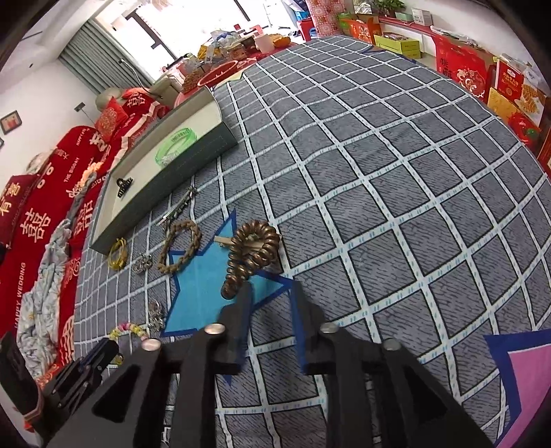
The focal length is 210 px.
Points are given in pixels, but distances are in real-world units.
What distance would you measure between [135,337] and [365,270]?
23.1 cm

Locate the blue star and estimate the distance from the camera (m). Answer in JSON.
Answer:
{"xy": [199, 275], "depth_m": 0.173}

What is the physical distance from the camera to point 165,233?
219 millimetres

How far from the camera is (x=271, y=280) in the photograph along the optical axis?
14.4 cm

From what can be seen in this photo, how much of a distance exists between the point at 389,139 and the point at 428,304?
0.14m

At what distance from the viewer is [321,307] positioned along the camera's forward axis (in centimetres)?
12.2

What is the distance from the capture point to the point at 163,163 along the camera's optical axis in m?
0.27

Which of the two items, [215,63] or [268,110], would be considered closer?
[268,110]

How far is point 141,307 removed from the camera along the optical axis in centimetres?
19.1

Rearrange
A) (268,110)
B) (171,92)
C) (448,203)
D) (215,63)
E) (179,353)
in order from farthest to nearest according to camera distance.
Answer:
1. (171,92)
2. (215,63)
3. (268,110)
4. (448,203)
5. (179,353)

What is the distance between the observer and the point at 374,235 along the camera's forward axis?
0.12 m

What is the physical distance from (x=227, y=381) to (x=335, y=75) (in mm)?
360

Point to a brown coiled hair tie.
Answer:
[252, 252]

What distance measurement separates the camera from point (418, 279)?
0.10 metres

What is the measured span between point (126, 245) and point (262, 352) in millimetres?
245

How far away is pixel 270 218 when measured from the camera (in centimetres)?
16.6

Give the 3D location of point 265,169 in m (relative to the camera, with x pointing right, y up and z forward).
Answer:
(-0.004, 0.061, 0.190)

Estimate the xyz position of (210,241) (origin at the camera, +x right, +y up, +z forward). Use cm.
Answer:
(-5.2, -0.5, 18.3)

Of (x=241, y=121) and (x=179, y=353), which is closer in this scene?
(x=179, y=353)
